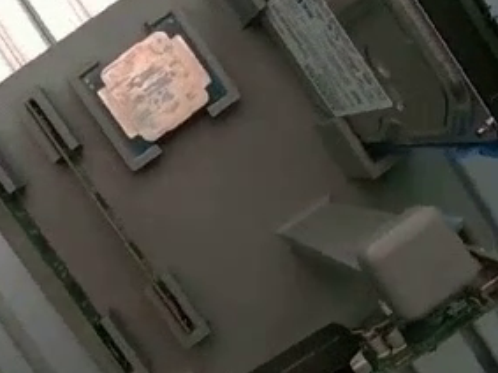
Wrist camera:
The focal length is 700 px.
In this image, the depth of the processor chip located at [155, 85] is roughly 13.2 inches.
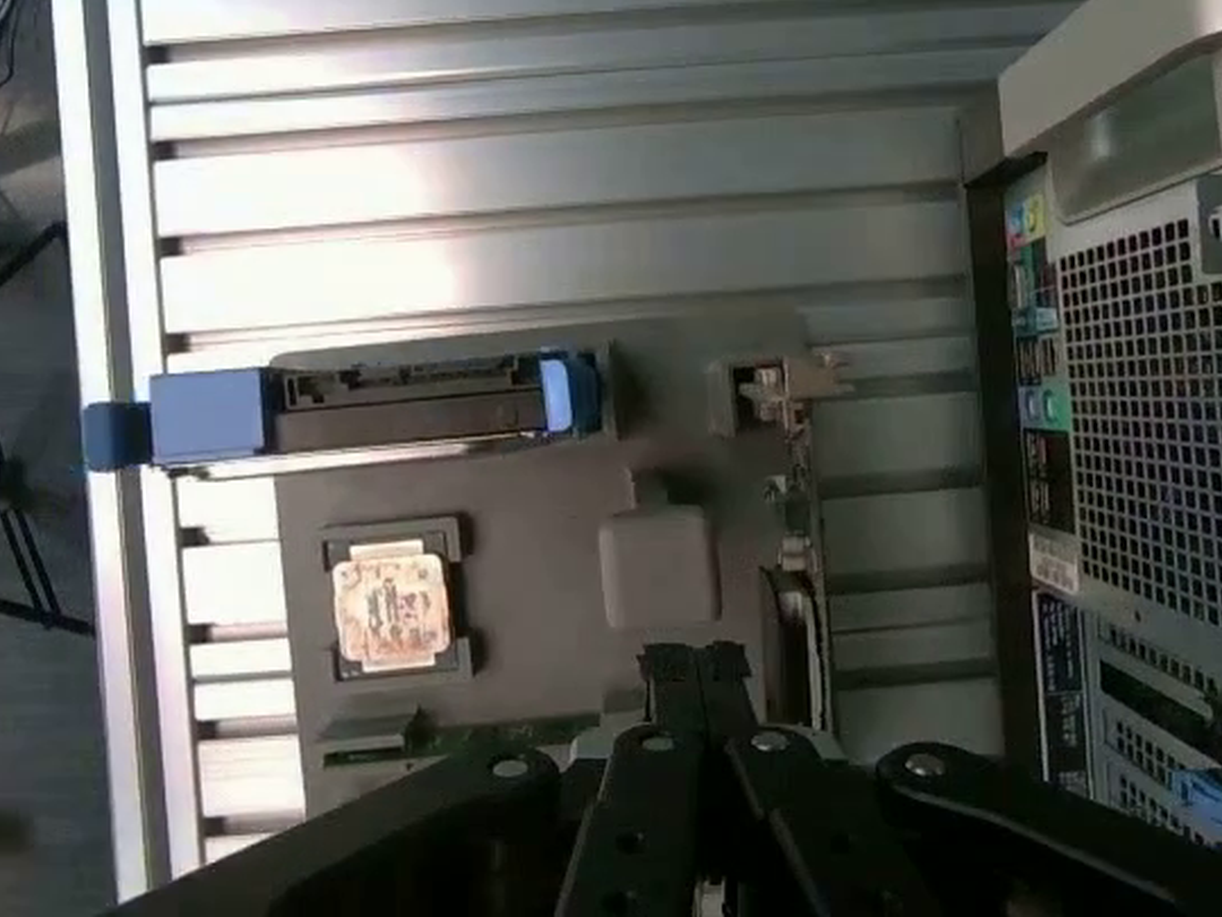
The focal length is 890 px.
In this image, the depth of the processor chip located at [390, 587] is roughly 13.5 inches.
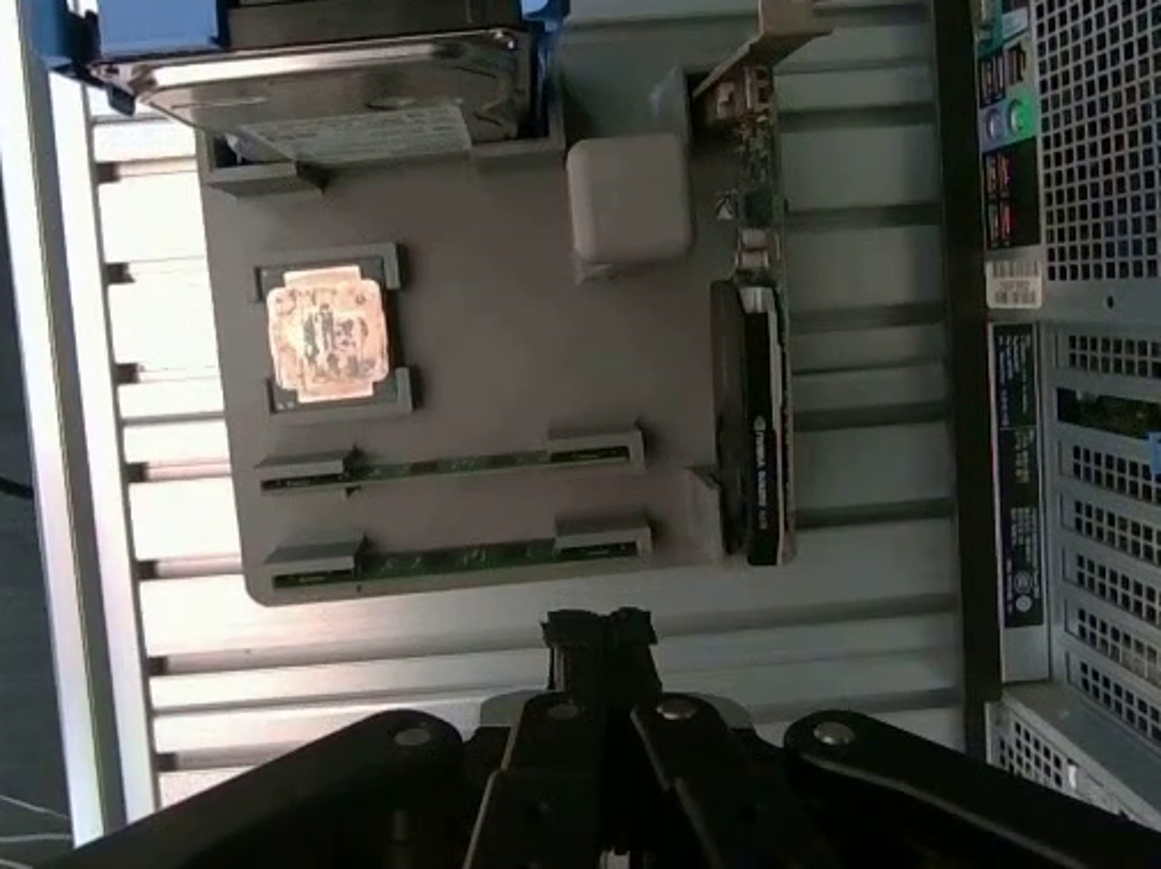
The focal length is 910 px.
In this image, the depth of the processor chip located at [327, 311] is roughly 13.2 inches.
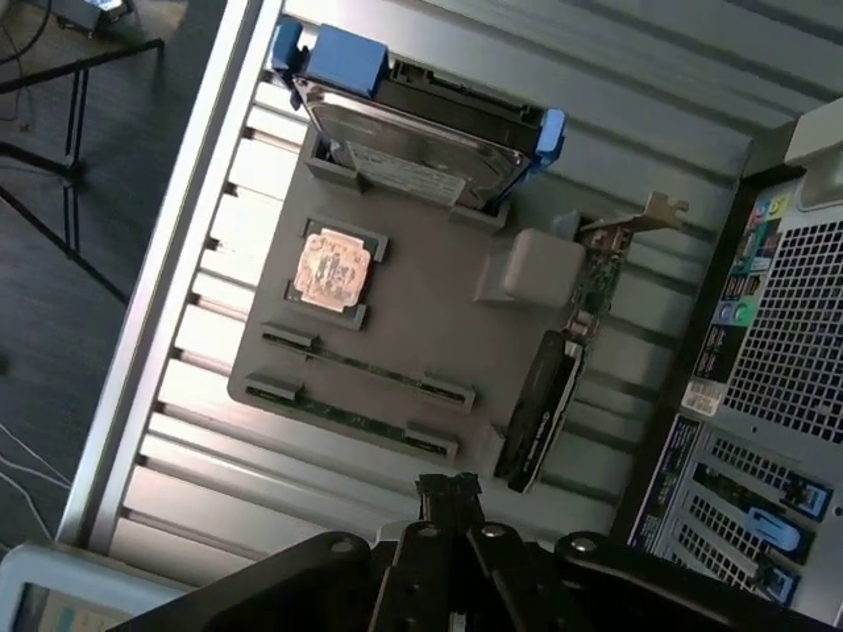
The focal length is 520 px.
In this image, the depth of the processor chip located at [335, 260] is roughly 13.2 inches.
